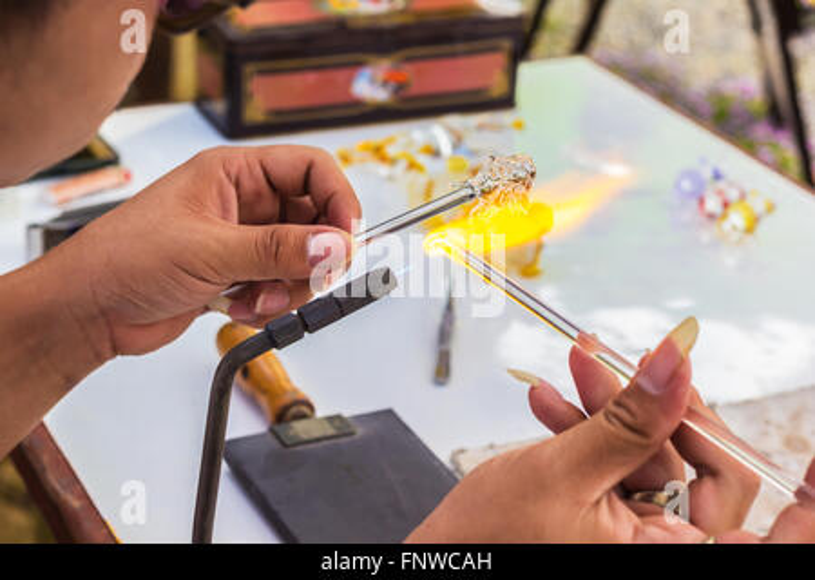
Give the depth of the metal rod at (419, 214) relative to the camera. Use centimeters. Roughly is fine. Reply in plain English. Seen from the camera, the metal rod at (419, 214) lies at a depth of 64 centimeters.
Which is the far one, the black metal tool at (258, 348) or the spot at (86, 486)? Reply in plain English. Comparing the black metal tool at (258, 348) with the spot at (86, 486), the object at greater depth is the spot at (86, 486).
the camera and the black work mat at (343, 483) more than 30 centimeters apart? Yes
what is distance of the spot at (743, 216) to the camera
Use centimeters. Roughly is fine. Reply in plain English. The spot at (743, 216) lies at roughly 100 centimeters from the camera.
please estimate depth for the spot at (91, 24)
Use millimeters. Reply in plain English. Looking through the camera, the spot at (91, 24) is about 642 millimeters away.
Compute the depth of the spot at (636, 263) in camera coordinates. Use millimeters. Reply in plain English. Along the camera's viewing axis, the spot at (636, 263) is 970 millimeters out.
